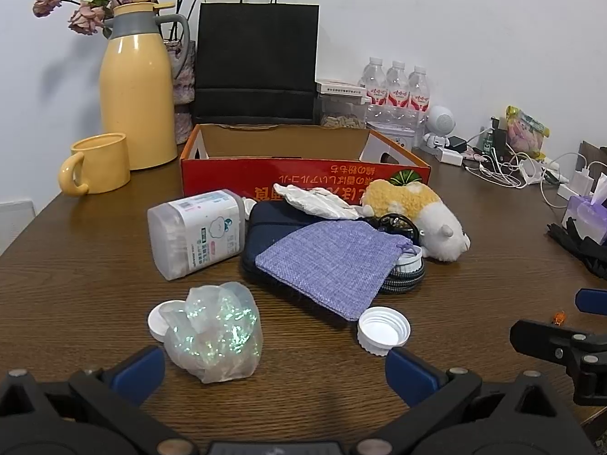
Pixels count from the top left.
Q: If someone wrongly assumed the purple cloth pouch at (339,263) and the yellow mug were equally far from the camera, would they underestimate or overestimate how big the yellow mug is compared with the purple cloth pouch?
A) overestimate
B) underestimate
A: B)
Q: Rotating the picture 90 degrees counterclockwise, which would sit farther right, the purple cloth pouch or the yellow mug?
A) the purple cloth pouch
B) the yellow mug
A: A)
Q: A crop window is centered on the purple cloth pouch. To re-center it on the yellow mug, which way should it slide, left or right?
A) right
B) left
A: B)
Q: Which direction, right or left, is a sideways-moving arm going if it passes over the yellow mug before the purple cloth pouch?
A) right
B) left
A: A)
